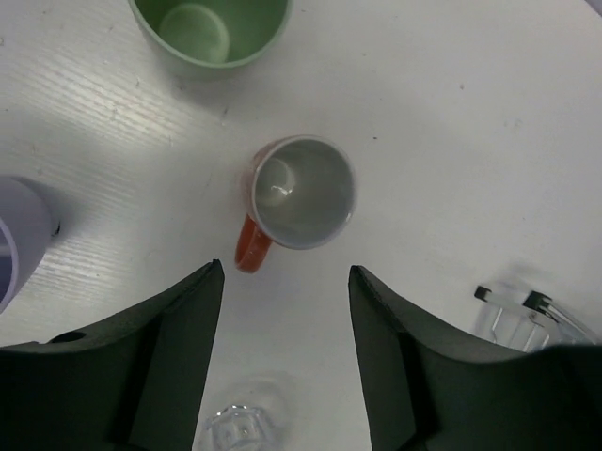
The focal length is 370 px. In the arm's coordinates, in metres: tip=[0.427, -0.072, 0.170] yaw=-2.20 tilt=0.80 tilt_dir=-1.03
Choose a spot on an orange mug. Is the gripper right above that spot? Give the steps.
Orange mug: at (299, 193)
Spot straight below the gripper: (221, 220)
Gap right in the picture ≈ 0.062 m
Gap up in the picture ≈ 0.023 m
Picture right, in the arm's axes = (cos(yaw), sin(yaw)) = (cos(-2.20), sin(-2.20)) = (-0.589, -0.808)
Picture up, in the arm's axes = (-sin(yaw), cos(yaw)) = (0.808, -0.589)
Move = gap right × picture right + gap up × picture up = 0.062 × (-0.589, -0.808) + 0.023 × (0.808, -0.589) = (-0.018, -0.064) m
Goal = tip + move = (0.427, -0.072) + (-0.018, -0.064) = (0.409, -0.136) m
Length of the move = √((-0.018)² + (-0.064)²) = 0.066 m
Lined up (within 0.02 m)? 0.066 ≥ 0.02, so no
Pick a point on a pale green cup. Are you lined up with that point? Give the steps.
Pale green cup: at (203, 39)
Spot straight below the gripper: (221, 220)
Gap right in the picture ≈ -0.010 m
Gap up in the picture ≈ 0.133 m
Picture right, in the arm's axes = (cos(yaw), sin(yaw)) = (cos(-2.20), sin(-2.20)) = (-0.589, -0.808)
Picture up, in the arm's axes = (-sin(yaw), cos(yaw)) = (0.808, -0.589)
Move = gap right × picture right + gap up × picture up = -0.010 × (-0.589, -0.808) + 0.133 × (0.808, -0.589) = (0.113, -0.070) m
Goal = tip + move = (0.427, -0.072) + (0.113, -0.070) = (0.540, -0.142) m
Length of the move = √(0.113² + (-0.070)²) = 0.133 m
Lined up (within 0.02 m)? 0.133 ≥ 0.02, so no
